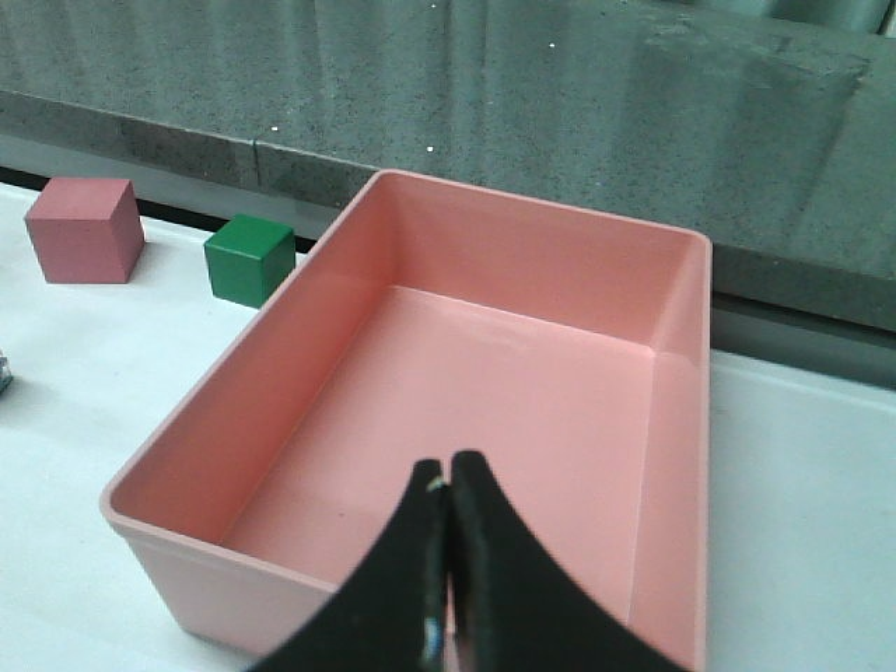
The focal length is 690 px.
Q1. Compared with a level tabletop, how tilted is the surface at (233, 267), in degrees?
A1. 89

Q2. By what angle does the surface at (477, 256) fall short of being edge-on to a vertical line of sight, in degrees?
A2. 1

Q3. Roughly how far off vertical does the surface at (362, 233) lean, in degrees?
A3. 5

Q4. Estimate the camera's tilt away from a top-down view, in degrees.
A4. 49

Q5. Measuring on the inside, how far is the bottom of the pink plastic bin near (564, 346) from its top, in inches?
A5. 3.8

